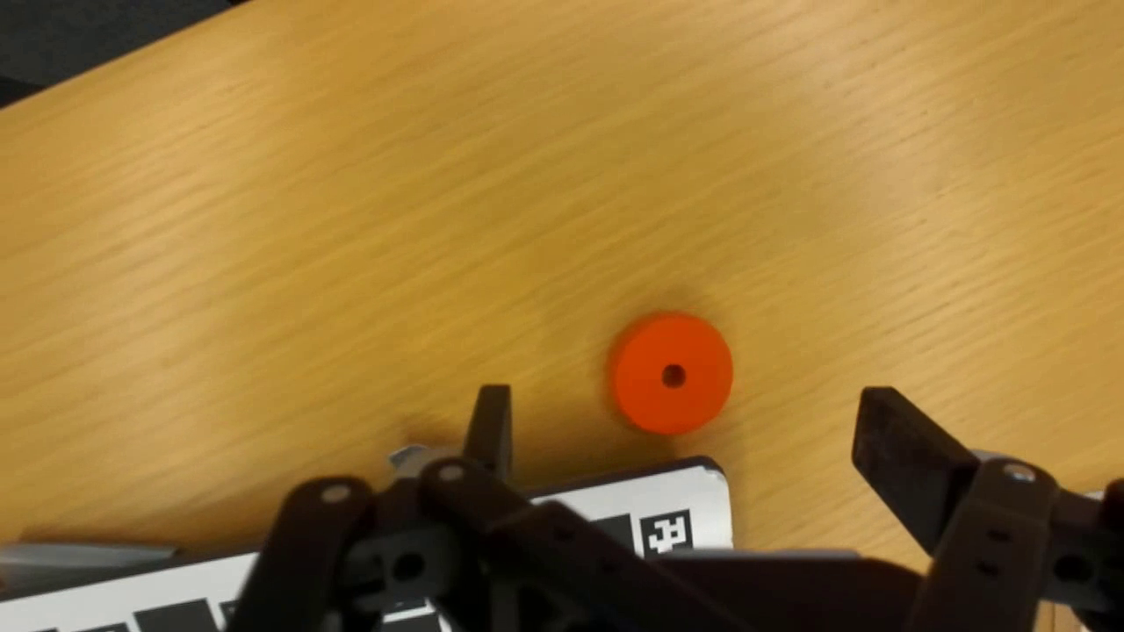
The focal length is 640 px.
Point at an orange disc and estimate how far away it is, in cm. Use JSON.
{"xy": [673, 362], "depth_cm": 18.9}
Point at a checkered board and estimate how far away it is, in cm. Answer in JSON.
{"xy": [657, 507], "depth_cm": 18.7}
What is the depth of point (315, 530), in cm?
9.8
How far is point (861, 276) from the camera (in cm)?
20.0
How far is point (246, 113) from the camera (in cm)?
17.3
